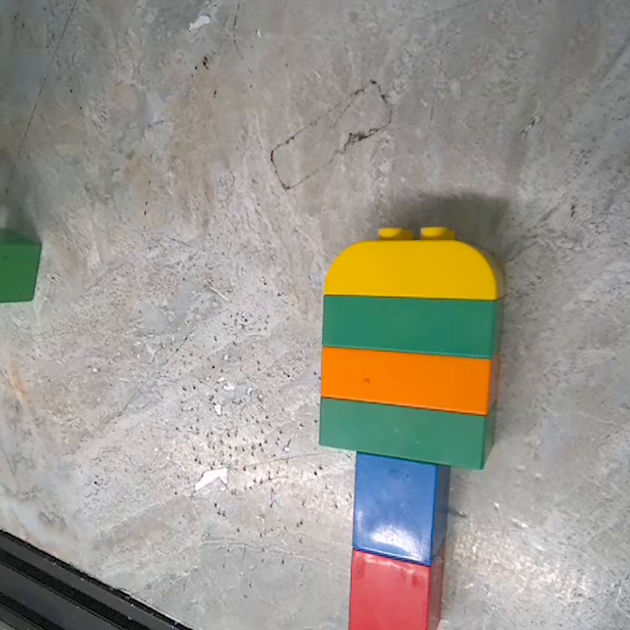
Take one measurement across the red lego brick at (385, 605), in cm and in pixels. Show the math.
True span: about 3.6 cm
Opposite edges: (349, 603), (440, 609)
Apparent span = sqrt((440 - 349)^2 + (609 - 603)^2) = 91 px
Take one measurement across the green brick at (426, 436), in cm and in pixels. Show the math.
True span: about 6.4 cm
Opposite edges: (320, 426), (490, 442)
Apparent span = sqrt((490 - 320)^2 + (442 - 426)^2) = 171 px
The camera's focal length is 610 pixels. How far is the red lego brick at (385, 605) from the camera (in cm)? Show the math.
Distance from the camera = focal length * true span / apparent span = 610 * 3.6 / 91 = 24.1 cm
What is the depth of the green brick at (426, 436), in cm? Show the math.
Distance from the camera = focal length * true span / apparent span = 610 * 6.4 / 171 = 22.8 cm
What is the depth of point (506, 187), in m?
0.232
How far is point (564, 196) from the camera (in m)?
0.223
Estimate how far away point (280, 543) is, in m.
0.301
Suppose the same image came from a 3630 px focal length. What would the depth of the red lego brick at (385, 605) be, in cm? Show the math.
Distance from the camera = focal length * true span / apparent span = 3630 * 3.6 / 91 = 143.6 cm
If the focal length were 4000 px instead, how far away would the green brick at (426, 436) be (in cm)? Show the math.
Distance from the camera = focal length * true span / apparent span = 4000 * 6.4 / 171 = 149.7 cm
